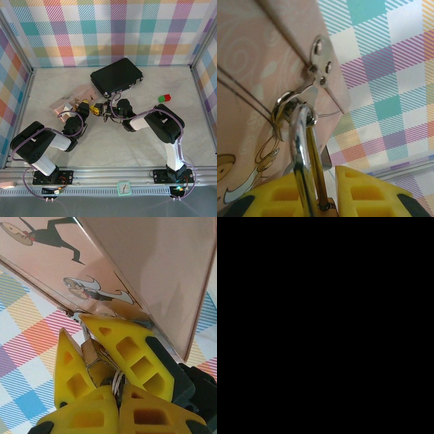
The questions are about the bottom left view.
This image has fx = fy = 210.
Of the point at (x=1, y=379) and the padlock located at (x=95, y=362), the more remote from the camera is the point at (x=1, y=379).
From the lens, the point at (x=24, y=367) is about 688 millimeters away.
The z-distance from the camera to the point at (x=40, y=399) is 712 millimeters.
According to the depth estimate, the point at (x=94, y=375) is 100 millimeters from the camera.
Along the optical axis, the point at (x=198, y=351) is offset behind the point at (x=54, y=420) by 533 millimeters.
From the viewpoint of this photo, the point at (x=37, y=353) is 669 millimeters away.
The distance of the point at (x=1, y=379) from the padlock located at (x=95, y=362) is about 725 millimeters.
